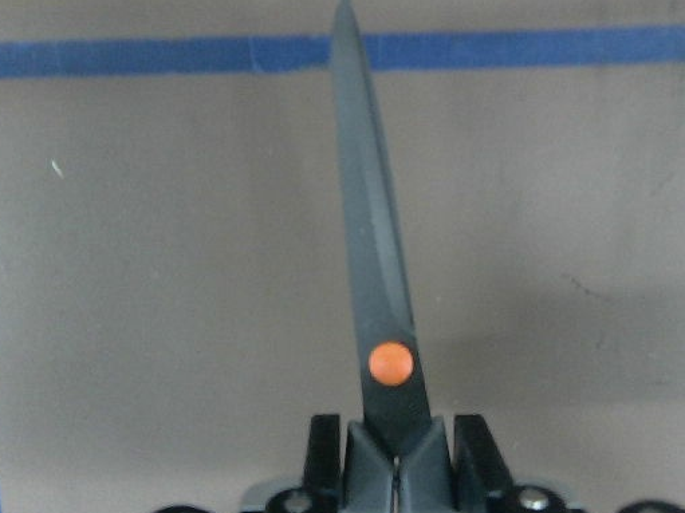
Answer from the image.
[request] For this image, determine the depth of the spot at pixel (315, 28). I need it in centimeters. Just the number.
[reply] 17.6
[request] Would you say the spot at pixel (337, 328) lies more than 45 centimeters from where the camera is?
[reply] no
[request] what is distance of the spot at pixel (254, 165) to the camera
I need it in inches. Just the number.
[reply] 7.0
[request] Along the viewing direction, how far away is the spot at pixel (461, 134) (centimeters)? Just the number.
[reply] 17.7
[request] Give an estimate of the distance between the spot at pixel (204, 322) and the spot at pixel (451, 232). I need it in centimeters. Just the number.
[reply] 7.7
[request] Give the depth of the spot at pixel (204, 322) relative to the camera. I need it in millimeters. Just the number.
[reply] 183
